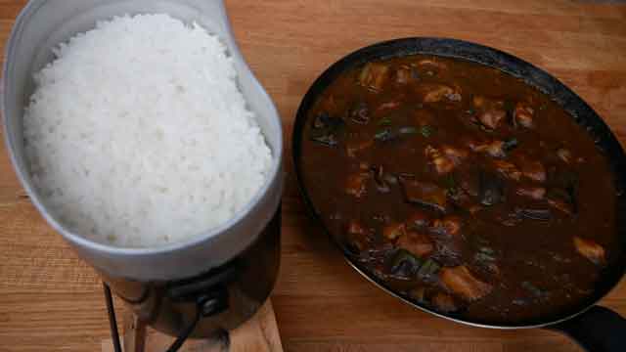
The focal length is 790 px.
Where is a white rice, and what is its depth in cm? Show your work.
Position in the image: (144, 134)
Edge pixels: (36, 79), (257, 191)
Apparent span = sqrt((257 - 36)^2 + (191 - 79)^2) = 248 px
Actual span: about 15.9 cm
Depth = focal length * actual span / apparent span = 790 * 15.9 / 248 = 50.6 cm
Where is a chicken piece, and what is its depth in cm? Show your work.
Position in the image: (464, 284)
Edge pixels: (440, 272), (488, 293)
Apparent span = sqrt((488 - 440)^2 + (293 - 272)^2) = 52 px
Actual span: about 3.6 cm
Depth = focal length * actual span / apparent span = 790 * 3.6 / 52 = 54.7 cm
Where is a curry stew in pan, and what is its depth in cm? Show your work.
Position in the image: (461, 188)
Edge pixels: (311, 109), (610, 261)
Apparent span = sqrt((610 - 311)^2 + (261 - 109)^2) = 335 px
Actual span: about 25.5 cm
Depth = focal length * actual span / apparent span = 790 * 25.5 / 335 = 60.1 cm
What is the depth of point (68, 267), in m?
0.58
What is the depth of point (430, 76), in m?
0.67
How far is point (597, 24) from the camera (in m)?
0.80
